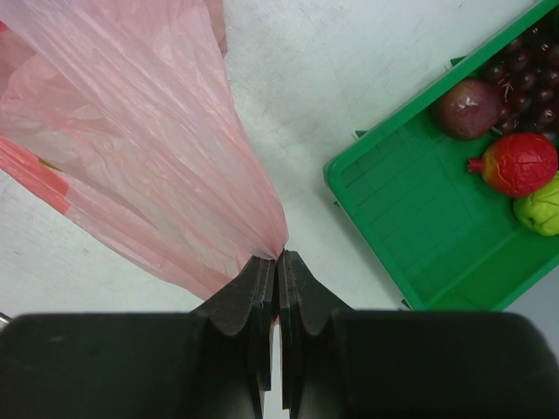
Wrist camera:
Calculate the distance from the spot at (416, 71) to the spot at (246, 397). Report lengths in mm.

370

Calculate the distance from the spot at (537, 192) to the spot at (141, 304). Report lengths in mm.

428

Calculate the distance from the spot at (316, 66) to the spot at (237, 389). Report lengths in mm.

324

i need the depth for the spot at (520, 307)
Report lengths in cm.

43.2

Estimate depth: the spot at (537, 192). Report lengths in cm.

36.1

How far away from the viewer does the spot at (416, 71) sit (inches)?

13.9

